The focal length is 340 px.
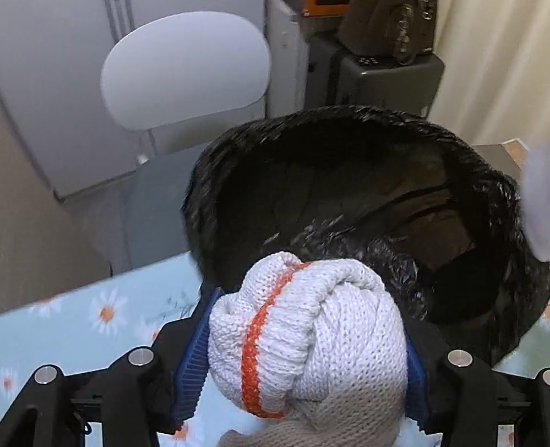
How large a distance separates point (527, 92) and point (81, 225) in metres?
1.672

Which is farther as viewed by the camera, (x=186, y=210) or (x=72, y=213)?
(x=72, y=213)

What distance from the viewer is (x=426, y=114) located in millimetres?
1059

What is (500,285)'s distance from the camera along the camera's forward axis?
0.197 m

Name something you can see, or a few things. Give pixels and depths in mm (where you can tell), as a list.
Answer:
- balled white knitted glove (311, 377): 79 mm
- white chair (185, 69): 713 mm
- daisy-print tablecloth (41, 360)
- black-lined trash bin (354, 191): 352 mm

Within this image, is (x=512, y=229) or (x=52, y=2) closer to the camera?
(x=512, y=229)

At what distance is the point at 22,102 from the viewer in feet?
2.898

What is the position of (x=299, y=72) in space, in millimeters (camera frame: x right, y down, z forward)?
(79, -524, 1094)

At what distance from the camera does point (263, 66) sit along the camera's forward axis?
29.50 inches

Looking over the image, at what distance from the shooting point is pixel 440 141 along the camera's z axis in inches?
10.35

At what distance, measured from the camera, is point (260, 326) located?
0.084 m

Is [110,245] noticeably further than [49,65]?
Yes

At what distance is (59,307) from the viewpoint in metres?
0.351

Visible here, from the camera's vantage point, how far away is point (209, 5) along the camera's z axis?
0.952m

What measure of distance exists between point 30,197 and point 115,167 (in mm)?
660

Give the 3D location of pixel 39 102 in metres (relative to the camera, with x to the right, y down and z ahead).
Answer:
(-0.838, -0.409, 0.924)

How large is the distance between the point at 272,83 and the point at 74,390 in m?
1.373
